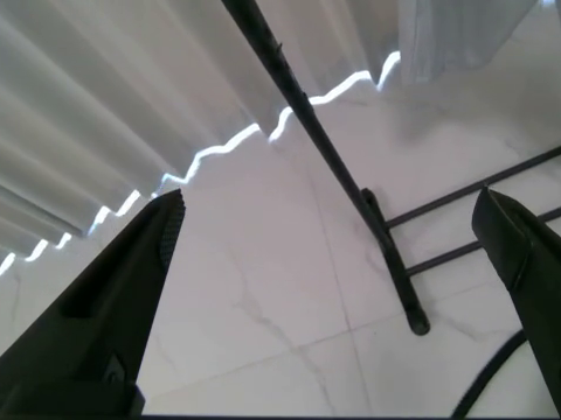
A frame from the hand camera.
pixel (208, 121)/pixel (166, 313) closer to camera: pixel (166, 313)
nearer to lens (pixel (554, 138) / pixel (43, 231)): pixel (554, 138)
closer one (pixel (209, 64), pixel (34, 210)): pixel (209, 64)
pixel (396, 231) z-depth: 92.4 cm
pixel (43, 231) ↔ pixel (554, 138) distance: 176.0 cm
